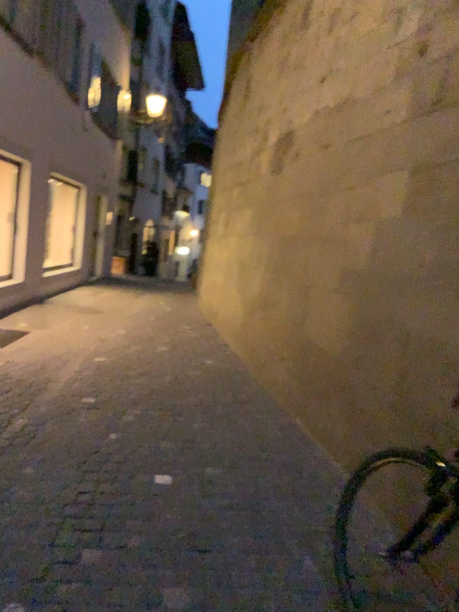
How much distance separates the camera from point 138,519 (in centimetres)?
238

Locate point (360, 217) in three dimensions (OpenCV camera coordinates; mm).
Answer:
(801, -495, 3090)

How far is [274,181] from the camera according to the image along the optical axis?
192 inches

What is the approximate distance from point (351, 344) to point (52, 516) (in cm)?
182

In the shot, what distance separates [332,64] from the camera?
3.91 meters

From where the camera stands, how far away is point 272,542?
2279 mm

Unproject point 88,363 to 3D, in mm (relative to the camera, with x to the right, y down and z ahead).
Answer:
(-1339, 612, 4879)

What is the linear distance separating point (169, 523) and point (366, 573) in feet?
2.89

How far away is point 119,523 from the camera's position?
2326 millimetres

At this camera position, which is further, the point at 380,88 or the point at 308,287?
the point at 308,287

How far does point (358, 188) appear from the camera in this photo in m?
3.16

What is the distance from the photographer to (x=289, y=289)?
4098 millimetres

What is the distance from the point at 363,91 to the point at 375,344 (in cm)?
168

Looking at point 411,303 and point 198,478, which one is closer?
point 411,303

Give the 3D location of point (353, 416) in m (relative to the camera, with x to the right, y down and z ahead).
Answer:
(0.71, 0.66, 2.89)

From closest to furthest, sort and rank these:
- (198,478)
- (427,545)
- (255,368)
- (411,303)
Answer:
(427,545) → (411,303) → (198,478) → (255,368)

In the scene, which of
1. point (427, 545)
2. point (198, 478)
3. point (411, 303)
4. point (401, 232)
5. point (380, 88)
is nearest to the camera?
point (427, 545)

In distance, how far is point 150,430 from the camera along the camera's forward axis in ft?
11.3

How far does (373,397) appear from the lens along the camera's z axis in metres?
2.71

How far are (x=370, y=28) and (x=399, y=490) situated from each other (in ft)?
9.49

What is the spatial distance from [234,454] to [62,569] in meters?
1.35

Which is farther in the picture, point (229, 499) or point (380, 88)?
point (380, 88)

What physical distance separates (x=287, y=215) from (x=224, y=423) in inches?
72.7
